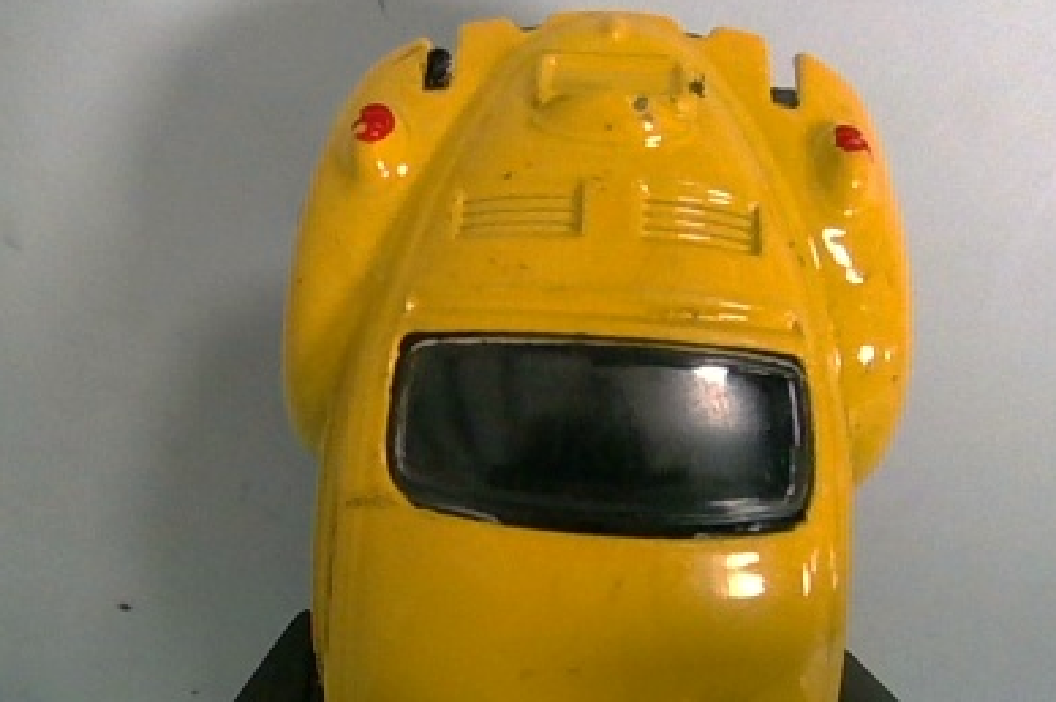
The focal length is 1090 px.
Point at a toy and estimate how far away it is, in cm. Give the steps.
Pixel: (600, 300)
Endpoints: (319, 519), (847, 519)
Size in the image = 847 - 319 = 528 px
Physical size: about 3.5 cm
Depth = focal length * physical size / size in the image = 1090 * 3.5 / 528 = 7.2 cm
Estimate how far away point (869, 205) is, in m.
0.077
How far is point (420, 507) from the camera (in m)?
0.070
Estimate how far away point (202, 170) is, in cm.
11.8
